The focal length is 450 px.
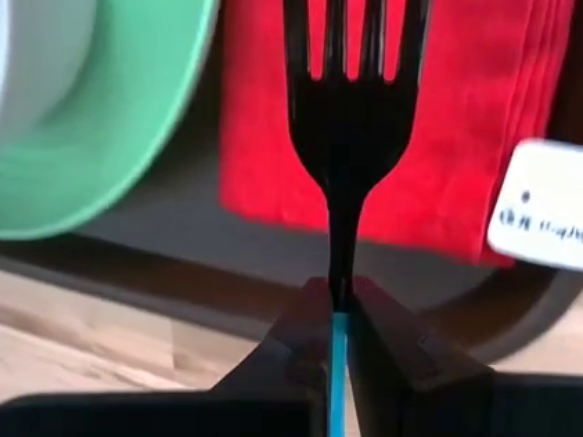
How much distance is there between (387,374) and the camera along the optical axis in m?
0.067

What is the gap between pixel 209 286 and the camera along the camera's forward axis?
0.698 ft

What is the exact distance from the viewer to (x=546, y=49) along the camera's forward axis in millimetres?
137

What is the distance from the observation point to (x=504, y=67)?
142 mm

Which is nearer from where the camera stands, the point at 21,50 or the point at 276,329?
the point at 276,329

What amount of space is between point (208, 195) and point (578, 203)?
0.144 meters

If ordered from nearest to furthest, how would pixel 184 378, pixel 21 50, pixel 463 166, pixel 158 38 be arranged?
pixel 21 50, pixel 463 166, pixel 158 38, pixel 184 378

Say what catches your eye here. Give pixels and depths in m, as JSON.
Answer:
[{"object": "napkin", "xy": [450, 119], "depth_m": 0.151}, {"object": "fork", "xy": [351, 91], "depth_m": 0.090}]

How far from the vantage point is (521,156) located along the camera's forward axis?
0.141 metres

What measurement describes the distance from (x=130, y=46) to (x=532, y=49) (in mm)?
152

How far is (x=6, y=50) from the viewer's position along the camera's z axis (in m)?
0.124

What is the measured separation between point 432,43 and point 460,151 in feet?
0.123

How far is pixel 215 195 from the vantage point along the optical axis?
20.6cm

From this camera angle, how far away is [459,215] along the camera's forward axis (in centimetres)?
15.2

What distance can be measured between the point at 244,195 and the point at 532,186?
10.4cm

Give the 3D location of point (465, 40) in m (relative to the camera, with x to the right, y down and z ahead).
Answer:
(0.057, -0.058, 0.145)

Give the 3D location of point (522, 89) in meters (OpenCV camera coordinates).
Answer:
(0.073, -0.041, 0.141)

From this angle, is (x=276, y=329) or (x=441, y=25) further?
(x=441, y=25)
